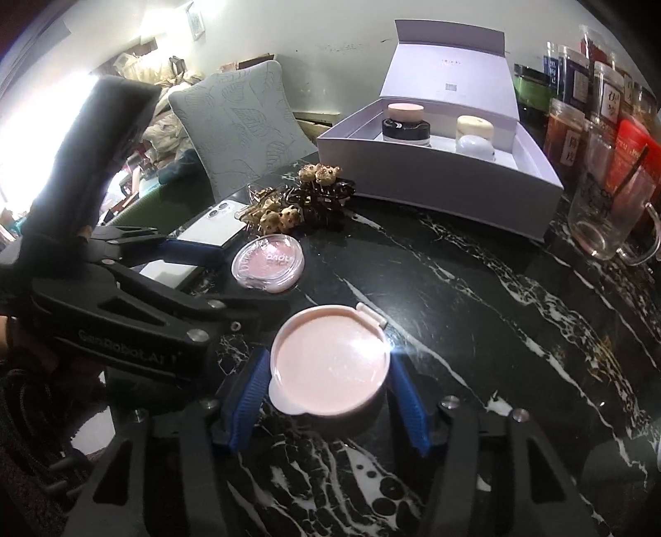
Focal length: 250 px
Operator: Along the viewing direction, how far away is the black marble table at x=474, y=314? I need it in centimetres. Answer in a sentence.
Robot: Along the camera's viewing axis, the black marble table at x=474, y=314 is 14.2 cm out.
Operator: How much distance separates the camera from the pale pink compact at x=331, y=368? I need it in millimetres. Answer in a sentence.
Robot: The pale pink compact at x=331, y=368 sits 115 mm from the camera.
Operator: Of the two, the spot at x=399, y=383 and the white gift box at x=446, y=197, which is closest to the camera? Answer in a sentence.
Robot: Looking at the spot at x=399, y=383 and the white gift box at x=446, y=197, what sits nearer the lens is the spot at x=399, y=383.
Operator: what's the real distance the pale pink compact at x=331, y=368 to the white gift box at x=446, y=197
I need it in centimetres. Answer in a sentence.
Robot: A straight line from the pale pink compact at x=331, y=368 to the white gift box at x=446, y=197 would be 17.1 cm long.
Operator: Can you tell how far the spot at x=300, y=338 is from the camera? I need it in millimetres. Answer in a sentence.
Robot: The distance from the camera to the spot at x=300, y=338 is 127 mm.
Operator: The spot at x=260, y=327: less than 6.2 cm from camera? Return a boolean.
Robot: False
